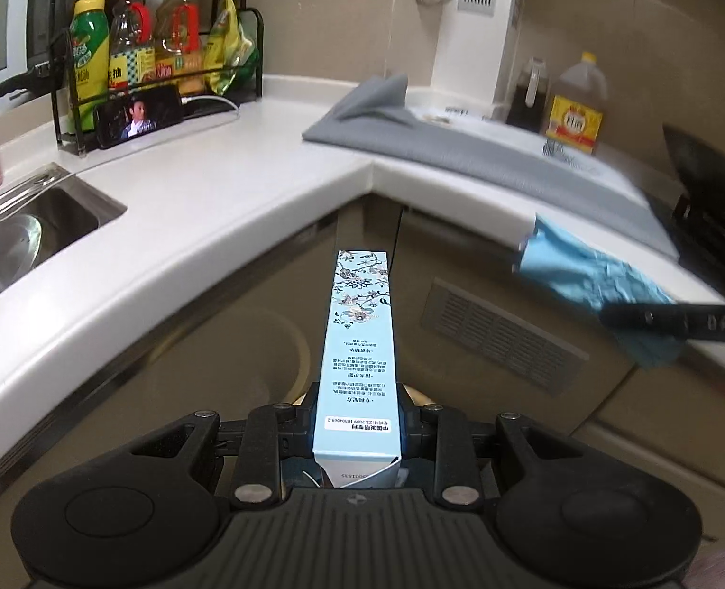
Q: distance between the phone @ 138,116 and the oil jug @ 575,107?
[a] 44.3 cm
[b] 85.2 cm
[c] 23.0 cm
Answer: [b] 85.2 cm
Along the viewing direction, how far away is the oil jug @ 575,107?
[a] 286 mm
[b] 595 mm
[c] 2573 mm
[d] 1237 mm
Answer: [b] 595 mm
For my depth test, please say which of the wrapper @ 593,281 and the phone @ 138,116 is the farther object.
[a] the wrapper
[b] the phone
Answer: [b] the phone
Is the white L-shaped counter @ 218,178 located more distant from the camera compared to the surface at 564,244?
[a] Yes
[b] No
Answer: [a] Yes
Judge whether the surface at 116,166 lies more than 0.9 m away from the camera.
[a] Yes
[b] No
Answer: [b] No
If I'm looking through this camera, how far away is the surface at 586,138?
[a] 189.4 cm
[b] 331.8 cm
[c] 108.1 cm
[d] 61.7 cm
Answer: [d] 61.7 cm
